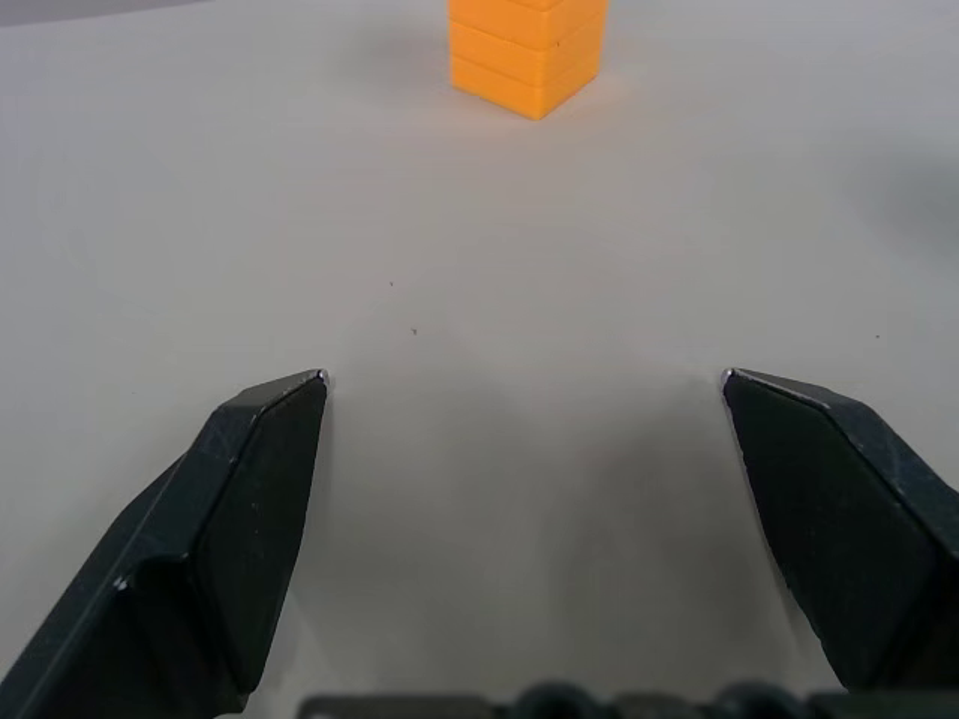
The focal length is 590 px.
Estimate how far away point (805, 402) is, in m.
0.08
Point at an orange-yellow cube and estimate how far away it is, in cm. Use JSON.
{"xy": [529, 54], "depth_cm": 15.1}
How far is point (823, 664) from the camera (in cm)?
7.8
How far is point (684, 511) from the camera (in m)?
0.09
